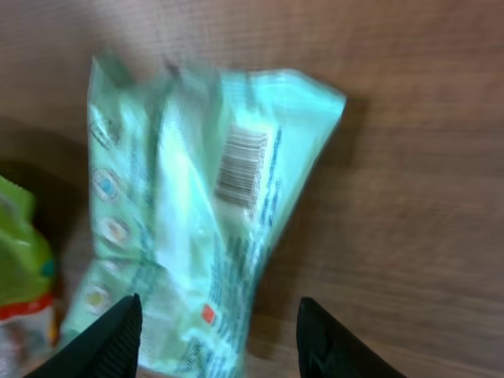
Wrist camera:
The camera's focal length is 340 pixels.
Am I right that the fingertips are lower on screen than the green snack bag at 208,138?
Yep.
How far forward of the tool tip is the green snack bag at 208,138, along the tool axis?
3.0 cm.
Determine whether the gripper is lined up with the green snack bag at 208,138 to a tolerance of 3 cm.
Nope.
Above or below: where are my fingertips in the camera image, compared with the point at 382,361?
Above.
